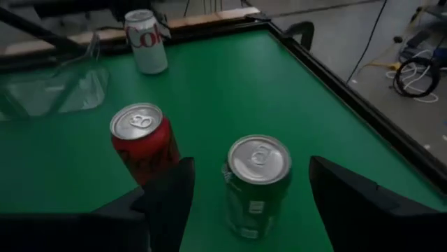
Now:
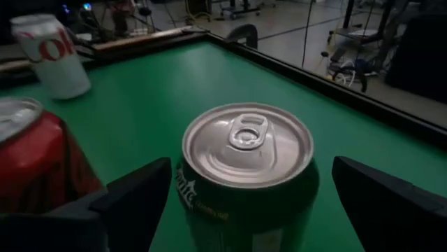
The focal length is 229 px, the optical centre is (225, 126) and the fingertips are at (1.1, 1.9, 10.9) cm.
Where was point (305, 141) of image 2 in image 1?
[286, 165]
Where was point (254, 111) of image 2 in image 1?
[267, 142]
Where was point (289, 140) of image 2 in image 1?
[279, 161]
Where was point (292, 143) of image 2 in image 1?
[280, 163]
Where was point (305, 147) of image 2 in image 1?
[285, 165]
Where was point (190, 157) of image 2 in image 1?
[230, 160]
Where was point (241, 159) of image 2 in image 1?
[253, 168]
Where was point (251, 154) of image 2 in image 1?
[258, 166]
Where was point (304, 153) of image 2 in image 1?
[284, 168]
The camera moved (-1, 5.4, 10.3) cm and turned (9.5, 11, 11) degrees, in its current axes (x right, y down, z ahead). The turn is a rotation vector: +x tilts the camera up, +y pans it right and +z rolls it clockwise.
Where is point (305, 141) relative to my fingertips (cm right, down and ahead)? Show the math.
Same point in image 1: (286, 165)
Lens distortion: small
Corrected for the turn = (286, 165) rotated by (-9.5, -11, -11) degrees = (252, 195)
Shift in y = 195 - 141 = 54 px
Pixels from centre = 195 - 126 = 69 px
Depth = (focal length * move down - pixels from centre * move ahead) / shift = (229 * 5.4 - 69 * 10.3) / 54 = (1236.6 - 710.7) / 54 = 525.9 / 54 = 9.7 cm
Right of the camera = (x - centre x) * depth / focal length = (305 - 225) * 9.7 / 229 = 3.4 cm
Down from the camera = (y - centre y) * depth / focal length = (141 - 126) * 9.7 / 229 = 0.6 cm
From the fingertips = (right, down, depth) - fingertips = (3.4, 0.6, 9.7) - (1.1, 1.9, 10.9) = (2.3, -1.3, -1.2) cm
Between the fingers? maybe
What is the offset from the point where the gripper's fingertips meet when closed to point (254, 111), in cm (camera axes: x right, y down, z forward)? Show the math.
Same point in image 1: (267, 142)
Lens distortion: small
Corrected for the turn = (267, 142) rotated by (-9.5, -11, -11) degrees = (229, 176)
Shift in y = 176 - 111 = 65 px
Pixels from centre = 176 - 126 = 50 px
Depth = (focal length * move down - pixels from centre * move ahead) / shift = (229 * 5.4 - 50 * 10.3) / 65 = (1236.6 - 515) / 65 = 721.6 / 65 = 11.1 cm
Right of the camera = (x - centre x) * depth / focal length = (254 - 225) * 11.1 / 229 = 1.4 cm
Down from the camera = (y - centre y) * depth / focal length = (111 - 126) * 11.1 / 229 = -0.7 cm
From the fingertips = (right, down, depth) - fingertips = (1.4, -0.7, 11.1) - (1.1, 1.9, 10.9) = (0.3, -2.6, 0.2) cm
Between the fingers? no
